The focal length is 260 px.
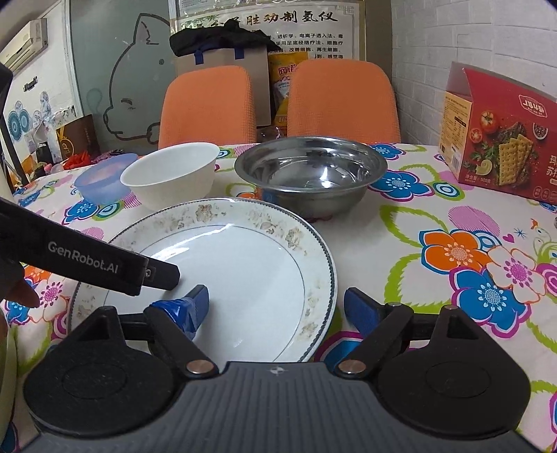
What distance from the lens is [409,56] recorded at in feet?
2.587

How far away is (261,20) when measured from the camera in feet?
3.089

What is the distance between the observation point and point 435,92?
0.655 meters

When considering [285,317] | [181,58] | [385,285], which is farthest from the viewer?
[181,58]

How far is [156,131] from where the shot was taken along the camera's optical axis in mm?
1361

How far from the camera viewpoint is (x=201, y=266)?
0.188 meters

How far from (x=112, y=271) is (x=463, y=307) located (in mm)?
212

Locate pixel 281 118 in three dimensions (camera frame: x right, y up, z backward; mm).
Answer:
(14, 483, -1084)

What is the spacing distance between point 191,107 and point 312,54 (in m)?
0.664

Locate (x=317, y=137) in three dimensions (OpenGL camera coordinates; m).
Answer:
(0.044, 0.102, -0.280)

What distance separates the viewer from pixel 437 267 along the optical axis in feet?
0.565

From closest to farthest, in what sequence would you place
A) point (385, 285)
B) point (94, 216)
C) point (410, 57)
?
point (385, 285) < point (94, 216) < point (410, 57)

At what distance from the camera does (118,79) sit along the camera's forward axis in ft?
3.783

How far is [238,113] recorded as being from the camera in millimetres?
746

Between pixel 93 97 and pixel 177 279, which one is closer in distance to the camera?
pixel 177 279

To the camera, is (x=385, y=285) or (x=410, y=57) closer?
(x=385, y=285)

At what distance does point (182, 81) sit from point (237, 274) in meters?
0.844

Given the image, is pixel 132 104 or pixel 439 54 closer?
pixel 439 54

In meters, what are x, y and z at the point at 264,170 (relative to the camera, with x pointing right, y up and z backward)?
(-0.014, 0.058, -0.263)

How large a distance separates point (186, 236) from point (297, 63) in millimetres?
1115

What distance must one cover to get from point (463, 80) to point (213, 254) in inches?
15.98

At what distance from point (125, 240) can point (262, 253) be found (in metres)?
0.113

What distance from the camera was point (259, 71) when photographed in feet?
3.092
